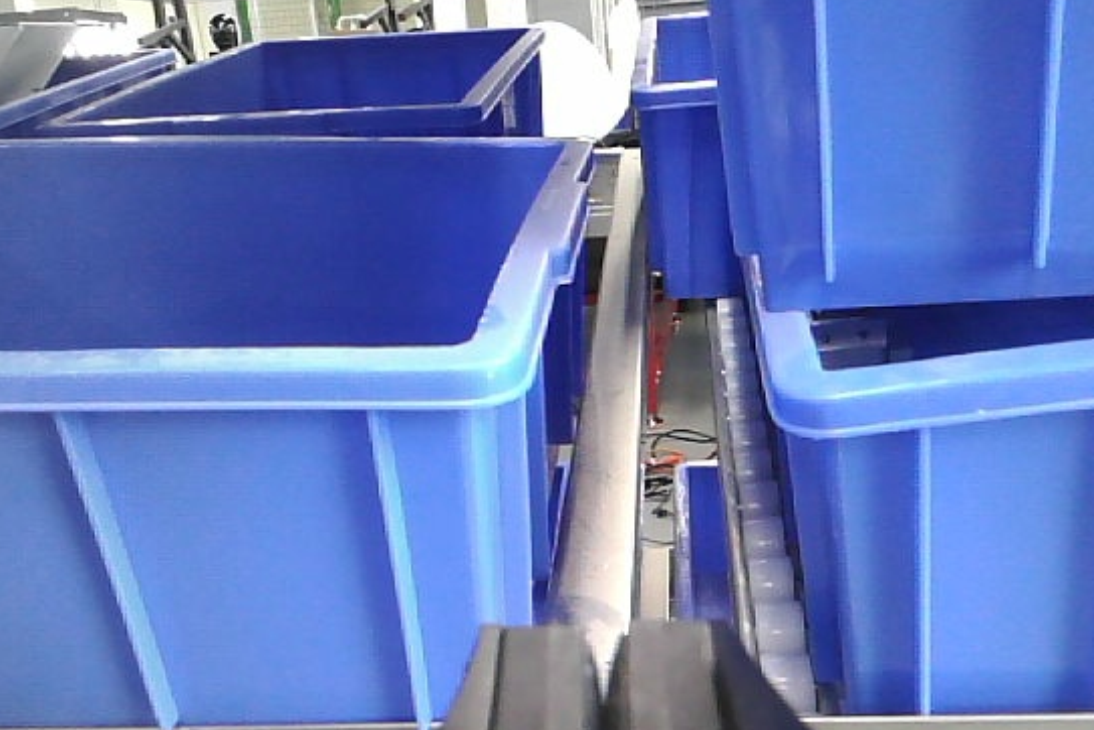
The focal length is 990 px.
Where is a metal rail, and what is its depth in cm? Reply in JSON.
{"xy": [605, 474], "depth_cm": 53.2}
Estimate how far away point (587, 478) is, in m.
0.53
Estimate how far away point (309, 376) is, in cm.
30.8
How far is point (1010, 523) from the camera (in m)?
0.33
